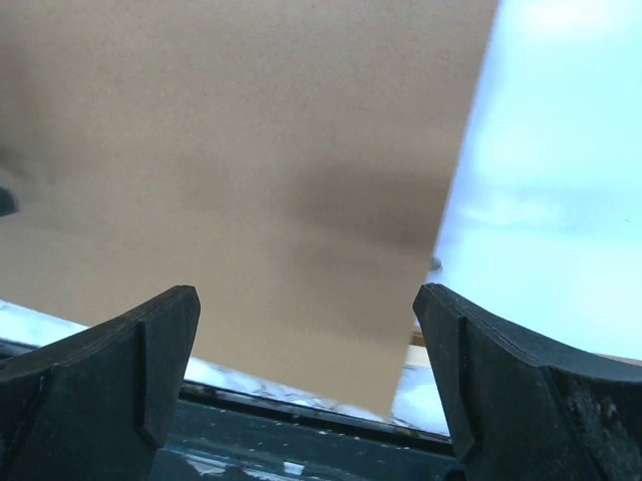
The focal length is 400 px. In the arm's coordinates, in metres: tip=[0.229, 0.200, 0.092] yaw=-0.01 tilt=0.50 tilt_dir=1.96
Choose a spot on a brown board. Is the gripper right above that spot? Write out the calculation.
Brown board: at (253, 152)
Where the gripper would land: (340, 225)
Error right in the image: about -0.047 m
Error up in the image: about 0.038 m
Image right, in the arm's axes = (cos(yaw), sin(yaw)) = (cos(-0.01), sin(-0.01)) = (1.000, -0.010)
Image up, in the arm's axes = (-sin(yaw), cos(yaw)) = (0.010, 1.000)
Move = error right * image right + error up * image up = -0.047 * (1.000, -0.010) + 0.038 * (0.010, 1.000) = (-0.047, 0.038) m
Target = tip + move = (0.229, 0.200) + (-0.047, 0.038) = (0.182, 0.238) m
Distance to move = sqrt((-0.047)^2 + 0.038^2) = 0.060 m
Lined up (within 0.02 m)? 0.060 >= 0.02, so no
